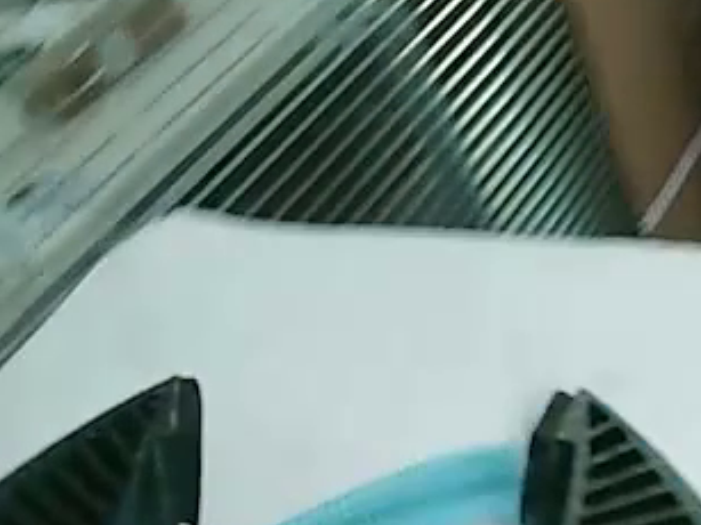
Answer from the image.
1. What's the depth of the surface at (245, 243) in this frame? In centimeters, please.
Roughly 73.8 cm
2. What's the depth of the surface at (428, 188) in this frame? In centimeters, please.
Roughly 113.3 cm
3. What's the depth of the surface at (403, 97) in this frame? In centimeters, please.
Roughly 108.9 cm
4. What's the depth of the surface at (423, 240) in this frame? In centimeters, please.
Roughly 64.4 cm
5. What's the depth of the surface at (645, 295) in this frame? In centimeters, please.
Roughly 52.5 cm
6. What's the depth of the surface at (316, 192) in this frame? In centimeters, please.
Roughly 100.9 cm
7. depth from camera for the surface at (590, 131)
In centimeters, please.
Roughly 132.9 cm
